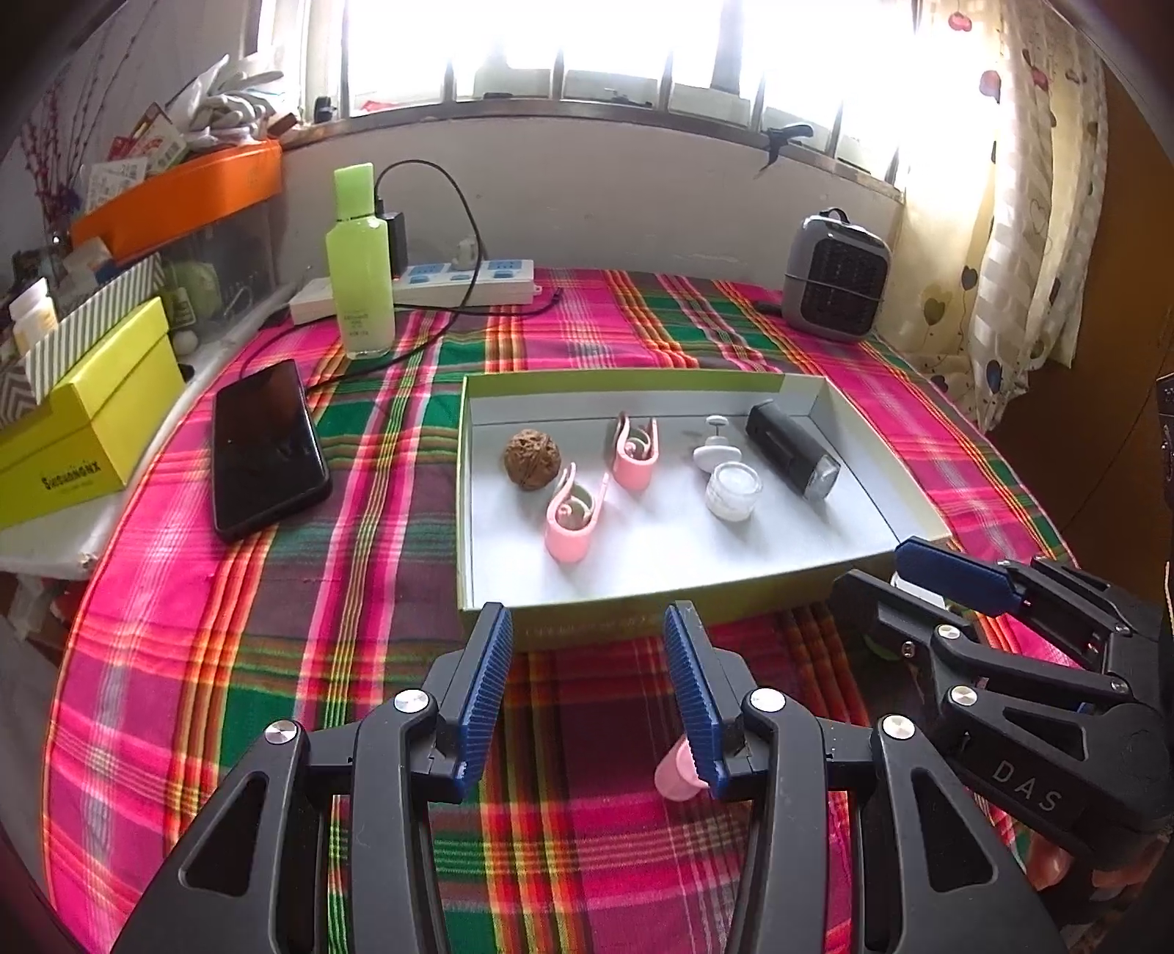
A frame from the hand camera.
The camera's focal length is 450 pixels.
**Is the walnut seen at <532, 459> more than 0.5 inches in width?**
yes

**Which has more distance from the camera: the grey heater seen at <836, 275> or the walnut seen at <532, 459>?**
the grey heater

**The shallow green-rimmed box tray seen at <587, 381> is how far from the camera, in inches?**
9.9 inches

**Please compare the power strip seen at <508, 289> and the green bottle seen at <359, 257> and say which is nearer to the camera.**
the green bottle

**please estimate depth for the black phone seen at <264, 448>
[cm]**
22.0 centimeters

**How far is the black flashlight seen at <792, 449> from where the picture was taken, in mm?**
235 millimeters

